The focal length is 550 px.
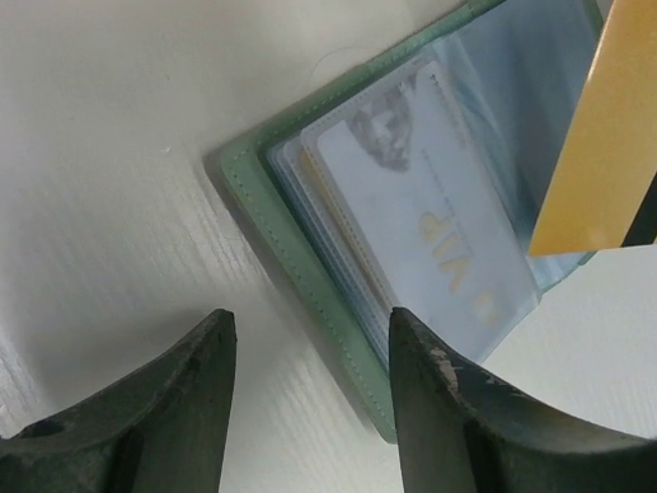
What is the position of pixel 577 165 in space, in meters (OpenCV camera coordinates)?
(0.074, -0.024, 0.165)

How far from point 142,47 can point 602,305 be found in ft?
0.64

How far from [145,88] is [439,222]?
9.1cm

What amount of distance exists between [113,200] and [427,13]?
0.375 ft

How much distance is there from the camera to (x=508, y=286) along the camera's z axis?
18.1 cm

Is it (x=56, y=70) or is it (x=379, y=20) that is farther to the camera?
(x=379, y=20)

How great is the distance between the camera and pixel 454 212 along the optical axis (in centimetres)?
16.9

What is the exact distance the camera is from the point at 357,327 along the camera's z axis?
0.543ft

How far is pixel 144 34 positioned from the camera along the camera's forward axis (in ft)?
0.45

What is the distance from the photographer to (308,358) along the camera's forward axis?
0.16 m

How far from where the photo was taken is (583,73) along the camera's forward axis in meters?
0.20

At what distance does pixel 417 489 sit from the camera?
0.343 ft

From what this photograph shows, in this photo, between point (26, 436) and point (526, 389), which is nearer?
point (26, 436)

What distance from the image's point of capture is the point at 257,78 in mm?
152

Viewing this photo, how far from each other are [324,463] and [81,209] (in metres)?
0.10

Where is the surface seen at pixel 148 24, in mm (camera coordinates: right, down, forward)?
(-46, -56, 138)

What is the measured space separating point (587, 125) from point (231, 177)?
0.331ft

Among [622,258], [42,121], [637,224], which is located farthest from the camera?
[622,258]

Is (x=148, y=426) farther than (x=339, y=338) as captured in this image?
No

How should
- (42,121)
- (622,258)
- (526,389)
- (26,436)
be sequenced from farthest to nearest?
(622,258), (526,389), (42,121), (26,436)

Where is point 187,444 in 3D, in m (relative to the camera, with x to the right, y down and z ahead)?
(-0.023, 0.032, 0.089)

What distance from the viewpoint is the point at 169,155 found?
142 mm

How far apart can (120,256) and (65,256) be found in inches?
0.50
